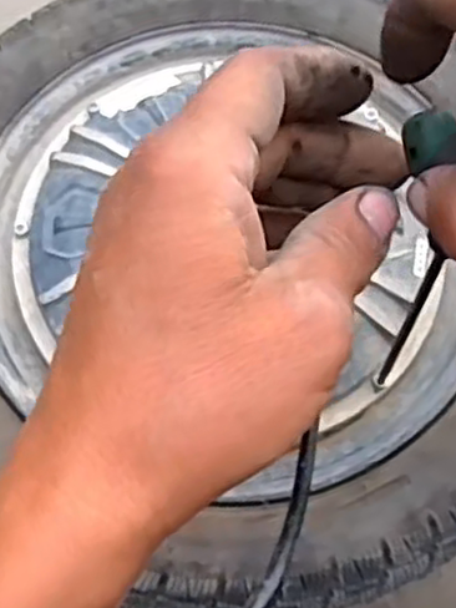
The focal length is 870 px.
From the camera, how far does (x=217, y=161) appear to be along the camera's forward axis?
0.210 meters

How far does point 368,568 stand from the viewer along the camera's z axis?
0.376 metres

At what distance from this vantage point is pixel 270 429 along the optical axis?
0.666 feet

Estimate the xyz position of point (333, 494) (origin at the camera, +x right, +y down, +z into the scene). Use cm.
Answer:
(4.7, 8.6, 39.0)

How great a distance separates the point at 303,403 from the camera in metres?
0.205

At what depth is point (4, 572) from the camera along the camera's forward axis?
0.612 feet

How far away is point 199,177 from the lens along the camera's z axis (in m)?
0.206

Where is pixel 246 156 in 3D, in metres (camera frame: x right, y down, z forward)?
(0.004, -0.036, 0.216)

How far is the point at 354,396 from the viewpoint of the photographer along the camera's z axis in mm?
411

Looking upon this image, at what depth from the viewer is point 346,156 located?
27.4 centimetres

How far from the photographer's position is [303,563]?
0.370 meters

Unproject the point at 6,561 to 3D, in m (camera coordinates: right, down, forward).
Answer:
(-0.049, 0.057, 0.188)

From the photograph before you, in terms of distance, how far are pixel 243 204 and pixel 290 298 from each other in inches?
1.06
